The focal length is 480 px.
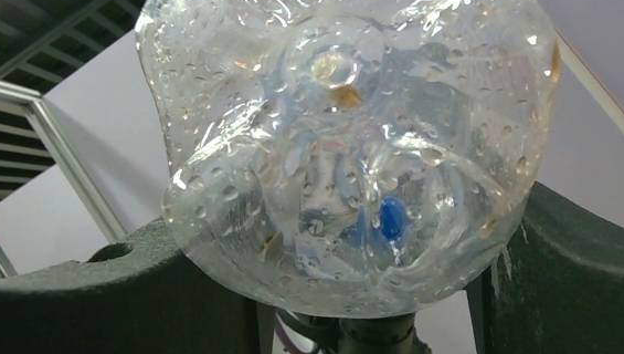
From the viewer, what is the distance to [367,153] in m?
0.08

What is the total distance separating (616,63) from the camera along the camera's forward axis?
769mm

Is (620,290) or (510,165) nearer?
(620,290)

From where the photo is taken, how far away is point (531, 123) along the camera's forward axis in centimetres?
8.4

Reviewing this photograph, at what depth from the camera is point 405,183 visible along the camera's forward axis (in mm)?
81

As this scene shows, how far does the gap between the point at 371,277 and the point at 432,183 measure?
0.79 inches

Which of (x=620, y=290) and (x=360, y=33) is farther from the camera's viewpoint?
(x=360, y=33)

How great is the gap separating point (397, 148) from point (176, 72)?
0.148 ft

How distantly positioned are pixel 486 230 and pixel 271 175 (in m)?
0.04

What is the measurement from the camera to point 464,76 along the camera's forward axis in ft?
0.27

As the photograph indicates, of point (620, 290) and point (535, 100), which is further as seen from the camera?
point (535, 100)

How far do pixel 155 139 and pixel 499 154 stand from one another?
33.34 inches

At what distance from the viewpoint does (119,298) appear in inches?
2.66

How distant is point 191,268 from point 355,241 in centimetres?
2.9

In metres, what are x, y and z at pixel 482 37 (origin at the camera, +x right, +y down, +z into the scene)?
(0.030, -0.025, 0.082)

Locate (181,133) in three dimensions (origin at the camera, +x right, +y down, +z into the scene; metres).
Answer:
(-0.025, -0.009, 0.095)

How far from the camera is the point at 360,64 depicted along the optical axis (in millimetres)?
84

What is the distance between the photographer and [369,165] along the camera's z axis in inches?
3.24

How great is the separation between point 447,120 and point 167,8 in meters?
0.06

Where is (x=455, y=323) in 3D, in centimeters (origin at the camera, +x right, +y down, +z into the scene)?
(24.1, 24.5, 79.5)

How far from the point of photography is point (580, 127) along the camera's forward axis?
83.3cm
